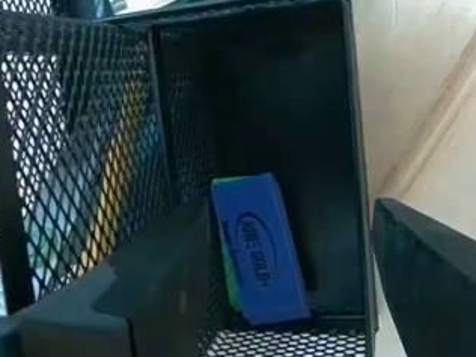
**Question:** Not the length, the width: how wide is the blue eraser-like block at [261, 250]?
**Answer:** 2.4 cm

